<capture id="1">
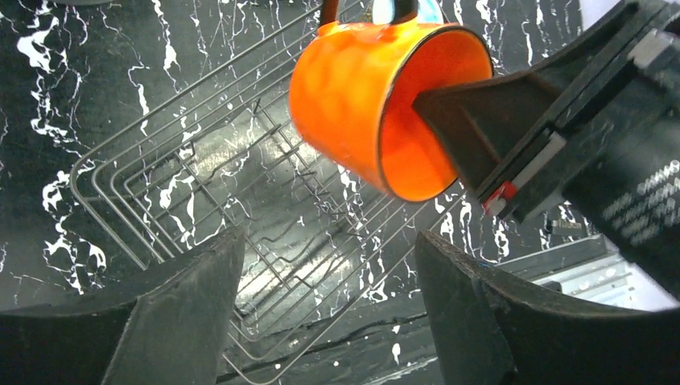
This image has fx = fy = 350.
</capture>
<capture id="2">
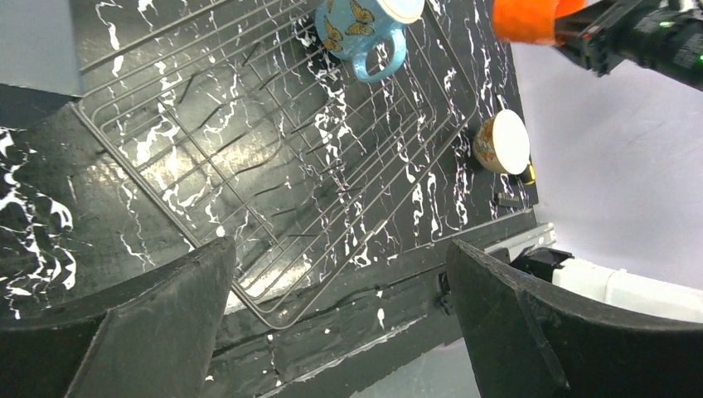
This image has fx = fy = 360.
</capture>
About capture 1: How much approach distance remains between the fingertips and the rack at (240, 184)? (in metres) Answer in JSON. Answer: {"value_m": 0.195}
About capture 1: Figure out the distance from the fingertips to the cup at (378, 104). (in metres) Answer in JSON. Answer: {"value_m": 0.060}
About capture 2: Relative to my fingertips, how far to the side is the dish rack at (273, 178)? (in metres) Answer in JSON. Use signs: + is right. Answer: {"right_m": -0.084}
